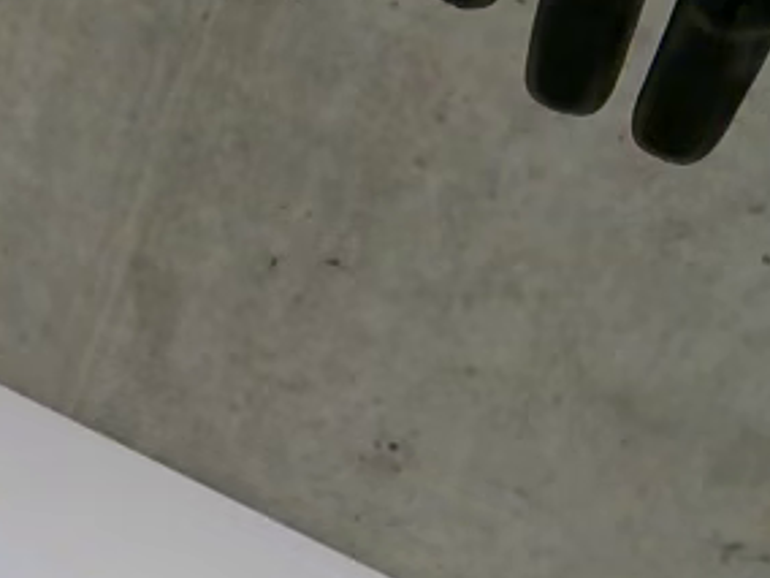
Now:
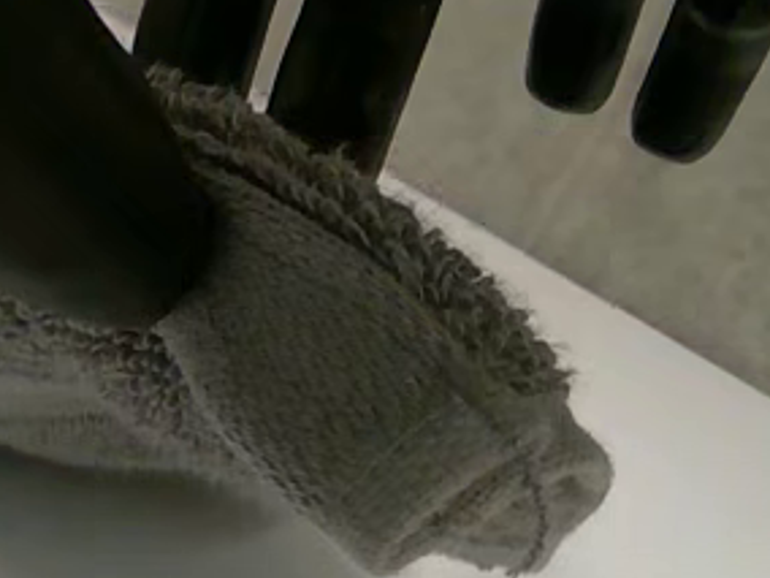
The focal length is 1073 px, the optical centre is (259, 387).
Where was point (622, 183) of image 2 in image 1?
[138, 353]
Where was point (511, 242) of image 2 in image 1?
[56, 410]
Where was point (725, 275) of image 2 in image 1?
[230, 425]
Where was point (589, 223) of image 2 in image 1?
[118, 389]
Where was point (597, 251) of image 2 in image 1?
[128, 411]
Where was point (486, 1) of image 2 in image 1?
[4, 200]
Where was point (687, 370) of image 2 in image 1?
[208, 513]
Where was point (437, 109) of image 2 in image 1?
out of view
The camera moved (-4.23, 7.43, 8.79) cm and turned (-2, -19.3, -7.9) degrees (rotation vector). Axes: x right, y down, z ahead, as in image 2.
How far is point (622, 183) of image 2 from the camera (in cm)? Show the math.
Same point in image 1: (138, 353)
Lens distortion: small
Without the rotation = (138, 353) rotated by (2, 19.3, 7.9) degrees = (512, 323)
Disparity in y = 323 − 183 = 140 px
Pixels from centre = 323 − 387 = -64 px
Depth = (focal length × move down − pixels from centre × move ahead) ÷ disparity = (1073 × 7.43 − (-64) × 8.79) ÷ 140 = (7972.39 − (-562.56)) ÷ 140 = 8534.95 ÷ 140 = 61.0 cm
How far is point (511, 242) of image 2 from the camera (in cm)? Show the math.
Same point in image 1: (56, 410)
Lens distortion: small
Without the rotation = (56, 410) rotated by (2, 19.3, 7.9) degrees = (421, 369)
Disparity in y = 369 − 242 = 127 px
Pixels from centre = 369 − 387 = -18 px
Depth = (focal length × move down − pixels from centre × move ahead) ÷ disparity = (1073 × 7.43 − (-18) × 8.79) ÷ 127 = (7972.39 − (-158.22)) ÷ 127 = 8130.61 ÷ 127 = 64.0 cm
